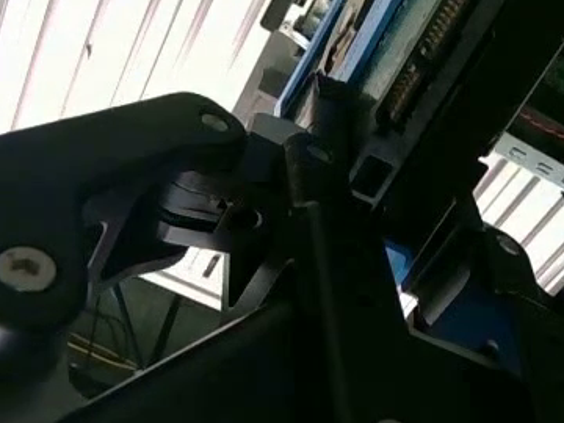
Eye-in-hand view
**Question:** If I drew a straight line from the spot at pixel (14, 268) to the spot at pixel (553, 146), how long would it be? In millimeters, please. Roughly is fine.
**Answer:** 398

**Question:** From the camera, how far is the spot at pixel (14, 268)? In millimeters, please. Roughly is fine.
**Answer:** 72

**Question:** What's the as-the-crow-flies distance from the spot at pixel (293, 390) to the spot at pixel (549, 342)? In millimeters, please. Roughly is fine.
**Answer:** 42

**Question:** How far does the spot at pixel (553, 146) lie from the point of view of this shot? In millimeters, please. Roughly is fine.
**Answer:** 404

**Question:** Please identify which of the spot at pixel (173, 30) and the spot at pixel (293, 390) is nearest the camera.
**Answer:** spot at pixel (293, 390)

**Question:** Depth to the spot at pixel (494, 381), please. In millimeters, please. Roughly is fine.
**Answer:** 86

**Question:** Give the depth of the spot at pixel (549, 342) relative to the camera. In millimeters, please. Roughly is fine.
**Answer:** 92

